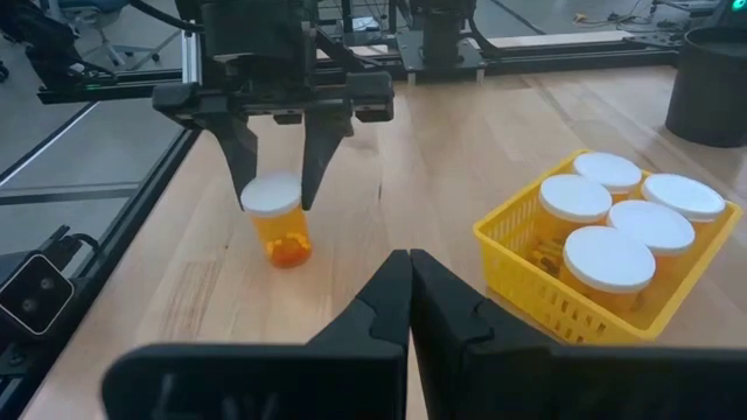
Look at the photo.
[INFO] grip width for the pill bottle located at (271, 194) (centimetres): 4
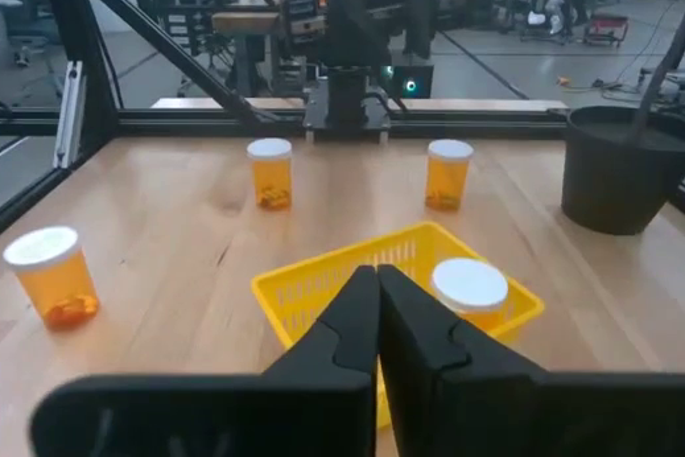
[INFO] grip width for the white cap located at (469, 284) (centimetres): 4
